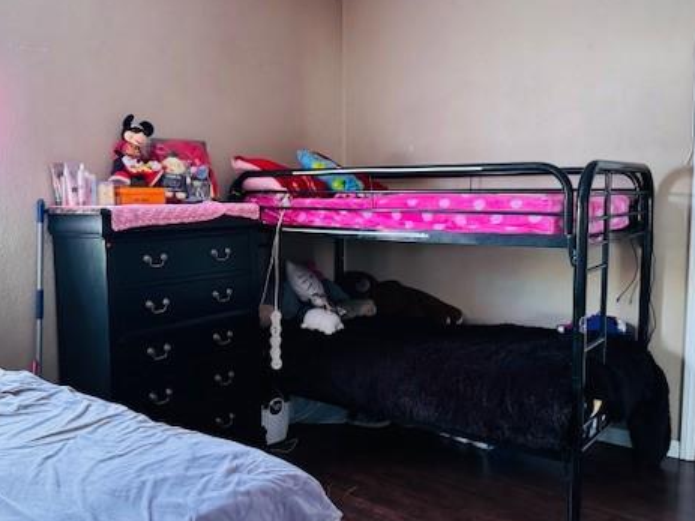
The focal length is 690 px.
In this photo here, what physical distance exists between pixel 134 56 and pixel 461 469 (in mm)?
2411

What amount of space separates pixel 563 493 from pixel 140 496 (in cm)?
213

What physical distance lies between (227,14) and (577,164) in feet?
6.39

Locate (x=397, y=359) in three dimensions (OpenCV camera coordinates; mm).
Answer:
(218, 438, 3063)

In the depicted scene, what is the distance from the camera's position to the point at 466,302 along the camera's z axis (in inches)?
155

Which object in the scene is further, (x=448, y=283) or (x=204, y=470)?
(x=448, y=283)

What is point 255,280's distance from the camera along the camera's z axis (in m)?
3.16

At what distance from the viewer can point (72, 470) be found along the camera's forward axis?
4.64 ft

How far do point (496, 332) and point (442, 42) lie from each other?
1.65 m

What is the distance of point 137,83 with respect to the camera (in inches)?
124

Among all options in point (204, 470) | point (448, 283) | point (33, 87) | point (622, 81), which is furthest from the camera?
point (448, 283)

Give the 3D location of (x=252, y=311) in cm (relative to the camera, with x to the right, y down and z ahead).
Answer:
(-43, 23, 315)

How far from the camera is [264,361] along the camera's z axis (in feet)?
11.2

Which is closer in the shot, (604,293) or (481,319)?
(604,293)

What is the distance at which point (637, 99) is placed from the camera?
3.32 m

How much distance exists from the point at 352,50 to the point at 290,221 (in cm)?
151

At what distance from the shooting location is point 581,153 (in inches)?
137

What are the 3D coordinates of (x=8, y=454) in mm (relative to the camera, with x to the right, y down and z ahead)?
(-741, 423, 1493)

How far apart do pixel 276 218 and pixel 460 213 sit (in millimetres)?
972

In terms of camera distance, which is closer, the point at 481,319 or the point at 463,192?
the point at 463,192

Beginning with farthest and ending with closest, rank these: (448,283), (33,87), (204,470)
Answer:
(448,283) > (33,87) > (204,470)

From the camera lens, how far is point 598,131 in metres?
3.44

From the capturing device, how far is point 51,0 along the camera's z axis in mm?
2822
